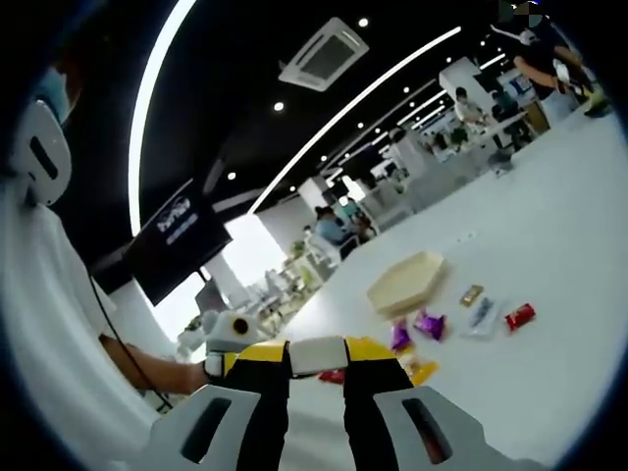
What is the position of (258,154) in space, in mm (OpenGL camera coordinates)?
(-1172, 1742, -3718)

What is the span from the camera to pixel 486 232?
387 millimetres

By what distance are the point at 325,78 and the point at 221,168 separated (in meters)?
2.380

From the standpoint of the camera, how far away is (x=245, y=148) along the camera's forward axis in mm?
3273

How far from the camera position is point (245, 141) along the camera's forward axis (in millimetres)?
3069

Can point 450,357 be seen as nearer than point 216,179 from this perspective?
Yes

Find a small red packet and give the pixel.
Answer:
(519,316)

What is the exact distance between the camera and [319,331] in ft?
1.857

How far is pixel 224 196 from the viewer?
444.9 cm

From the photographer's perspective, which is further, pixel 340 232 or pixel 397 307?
pixel 340 232

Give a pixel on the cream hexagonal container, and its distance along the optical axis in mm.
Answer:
[405,284], 472 mm

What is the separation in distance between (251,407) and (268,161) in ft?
15.472

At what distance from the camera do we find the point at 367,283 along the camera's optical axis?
67.8 centimetres

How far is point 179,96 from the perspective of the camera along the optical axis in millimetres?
1381

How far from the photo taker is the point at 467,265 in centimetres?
35.1

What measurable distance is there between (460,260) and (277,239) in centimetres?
530.8

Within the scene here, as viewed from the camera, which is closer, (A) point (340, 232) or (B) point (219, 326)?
(B) point (219, 326)

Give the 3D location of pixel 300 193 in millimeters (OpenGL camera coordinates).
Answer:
(-509, 1446, -5990)

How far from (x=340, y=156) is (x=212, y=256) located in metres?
5.477
